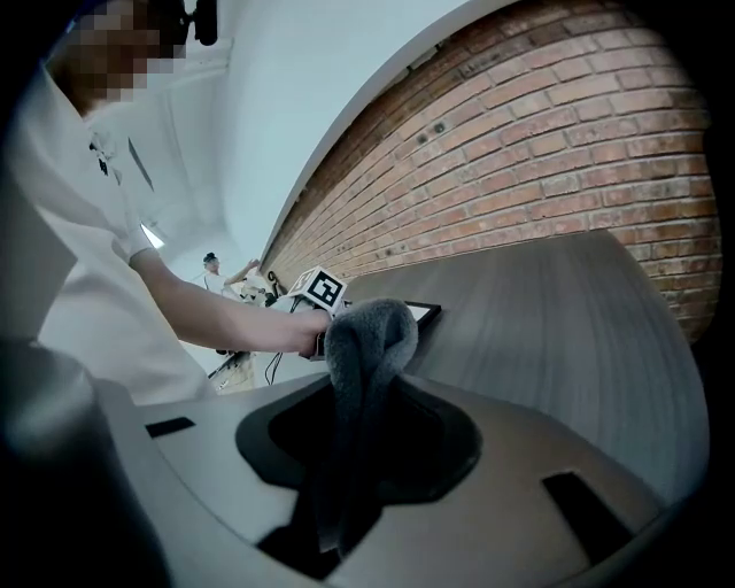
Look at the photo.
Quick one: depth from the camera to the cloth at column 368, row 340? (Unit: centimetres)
8.7 cm
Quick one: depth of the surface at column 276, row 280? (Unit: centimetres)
296.4 cm
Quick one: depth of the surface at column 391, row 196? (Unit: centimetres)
70.4 cm
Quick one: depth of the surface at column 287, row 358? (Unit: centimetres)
61.3 cm
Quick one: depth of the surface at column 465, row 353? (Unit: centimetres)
26.9 cm
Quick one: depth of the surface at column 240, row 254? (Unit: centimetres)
347.8 cm
